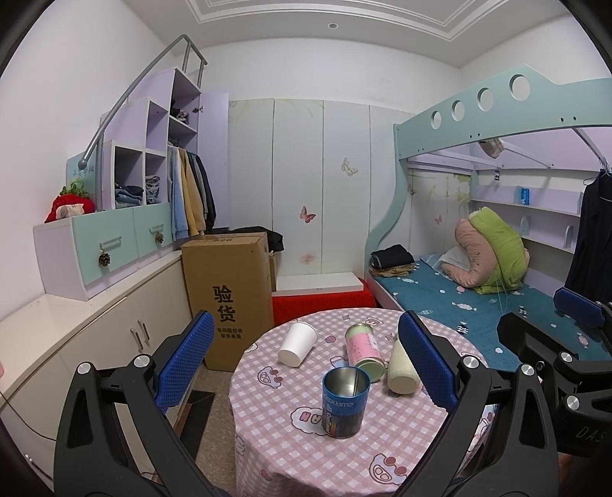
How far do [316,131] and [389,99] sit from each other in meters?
0.774

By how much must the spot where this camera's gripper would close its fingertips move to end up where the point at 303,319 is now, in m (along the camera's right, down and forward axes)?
(-0.007, 0.178, 0.531)

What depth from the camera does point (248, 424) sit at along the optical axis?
296 millimetres

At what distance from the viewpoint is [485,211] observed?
1.406 m

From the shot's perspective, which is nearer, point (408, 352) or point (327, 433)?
point (408, 352)

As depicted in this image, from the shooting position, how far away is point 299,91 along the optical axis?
1636 mm

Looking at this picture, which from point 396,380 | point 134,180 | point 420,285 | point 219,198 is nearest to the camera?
point 396,380

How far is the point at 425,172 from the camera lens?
1827mm

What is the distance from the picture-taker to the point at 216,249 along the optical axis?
111.1cm

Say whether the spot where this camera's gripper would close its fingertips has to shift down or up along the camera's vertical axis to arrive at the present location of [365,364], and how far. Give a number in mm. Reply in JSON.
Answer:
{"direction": "down", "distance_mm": 181}

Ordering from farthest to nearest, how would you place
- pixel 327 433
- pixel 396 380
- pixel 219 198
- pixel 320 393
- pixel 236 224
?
1. pixel 236 224
2. pixel 219 198
3. pixel 320 393
4. pixel 396 380
5. pixel 327 433

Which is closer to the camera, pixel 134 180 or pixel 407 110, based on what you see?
pixel 134 180

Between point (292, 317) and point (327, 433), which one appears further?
point (292, 317)

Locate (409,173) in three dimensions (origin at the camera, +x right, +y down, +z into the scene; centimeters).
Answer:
(88.5, -62.6, 182.3)

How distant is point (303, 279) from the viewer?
1.824 meters

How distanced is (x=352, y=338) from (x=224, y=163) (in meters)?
1.597

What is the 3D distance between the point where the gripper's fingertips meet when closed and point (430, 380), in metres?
0.079

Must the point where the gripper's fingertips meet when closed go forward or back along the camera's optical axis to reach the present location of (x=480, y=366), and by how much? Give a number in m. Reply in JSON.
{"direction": "back", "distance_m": 0.072}

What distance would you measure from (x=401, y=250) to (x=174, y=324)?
5.430 feet

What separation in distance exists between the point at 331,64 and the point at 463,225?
5.745 ft

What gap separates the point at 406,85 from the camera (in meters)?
1.681

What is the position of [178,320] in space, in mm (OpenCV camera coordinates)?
(-661, 387, 1034)

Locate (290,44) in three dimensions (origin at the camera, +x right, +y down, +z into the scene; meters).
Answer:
(-0.140, -1.804, 1.521)

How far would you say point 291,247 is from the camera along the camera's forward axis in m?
1.889

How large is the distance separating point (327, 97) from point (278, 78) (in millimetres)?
444

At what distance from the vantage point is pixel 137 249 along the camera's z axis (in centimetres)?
86.7

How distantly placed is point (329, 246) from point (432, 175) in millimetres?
1144
